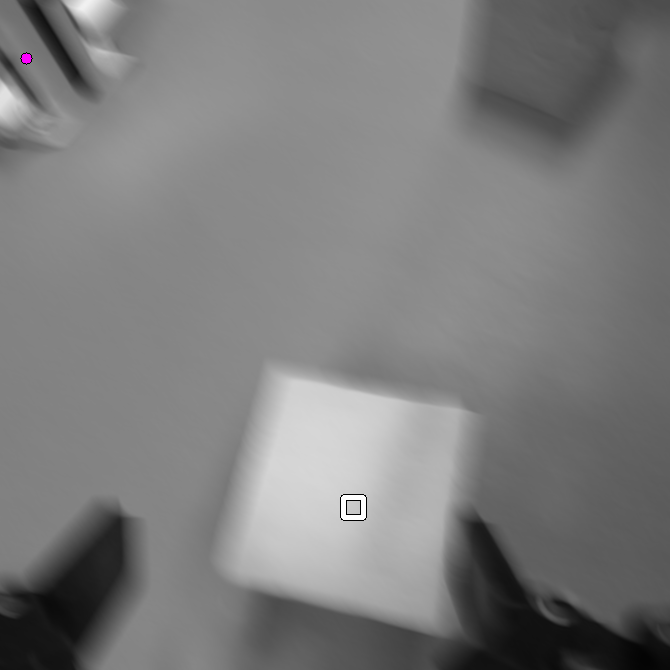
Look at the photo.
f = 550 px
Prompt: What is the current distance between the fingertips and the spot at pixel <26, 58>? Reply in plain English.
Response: 11.4 inches in a straight line.

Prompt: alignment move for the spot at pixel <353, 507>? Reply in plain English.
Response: That's 0.7 inches to the right and 0.7 inches up.

